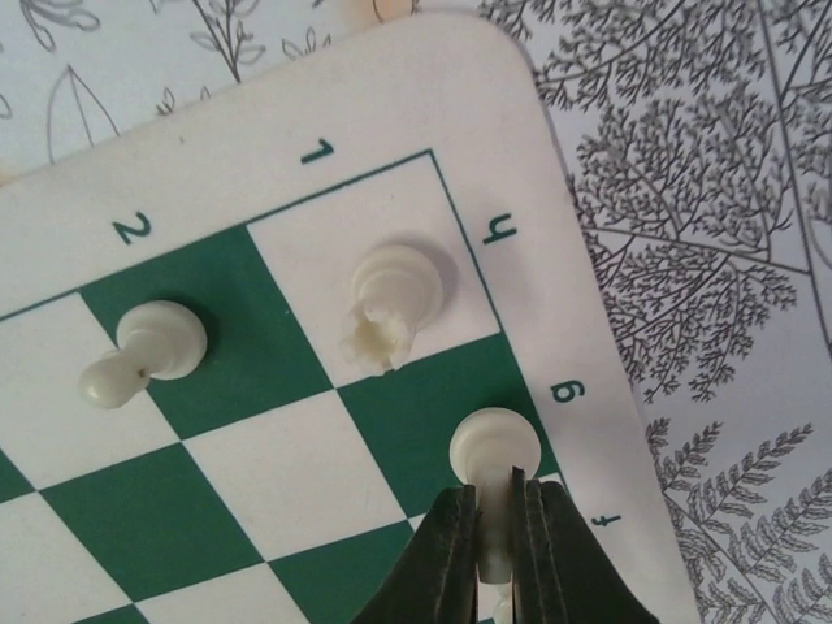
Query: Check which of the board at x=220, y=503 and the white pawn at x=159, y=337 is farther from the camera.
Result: the board
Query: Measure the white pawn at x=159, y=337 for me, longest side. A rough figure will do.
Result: 2 centimeters
